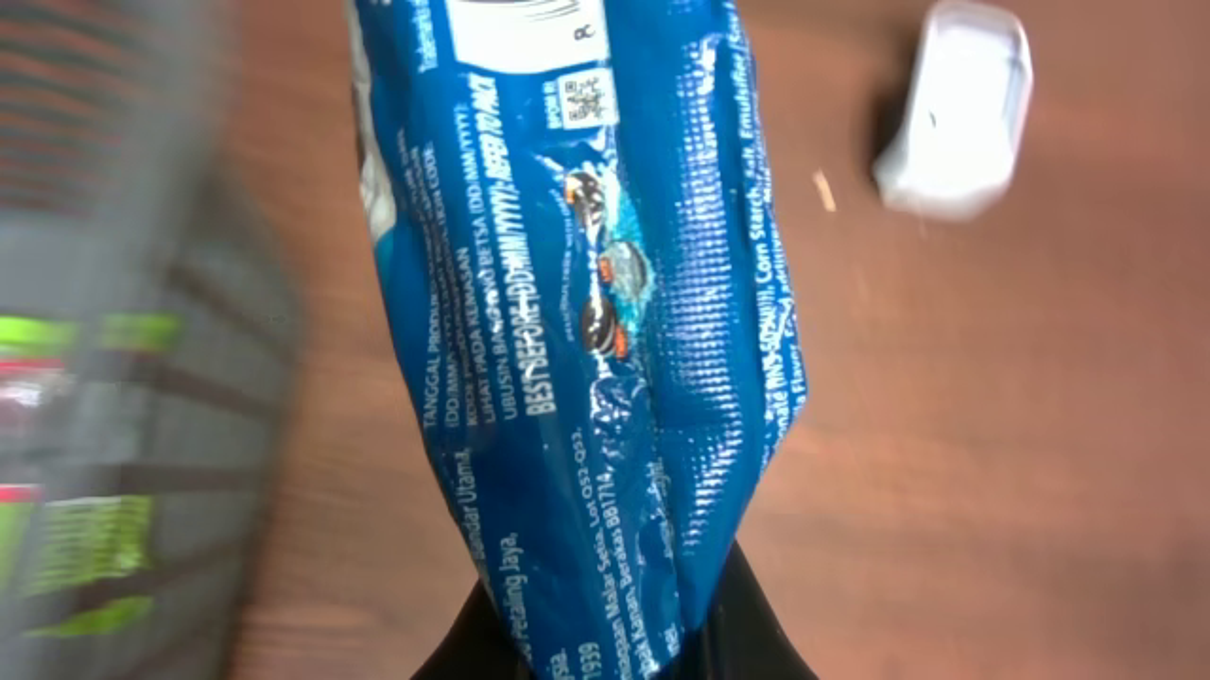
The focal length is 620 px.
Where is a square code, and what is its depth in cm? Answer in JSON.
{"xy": [590, 101], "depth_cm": 6.4}
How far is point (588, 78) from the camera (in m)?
0.064
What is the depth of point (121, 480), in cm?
37.0
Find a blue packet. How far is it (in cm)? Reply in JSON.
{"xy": [588, 284], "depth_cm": 6.3}
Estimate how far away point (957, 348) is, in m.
0.520
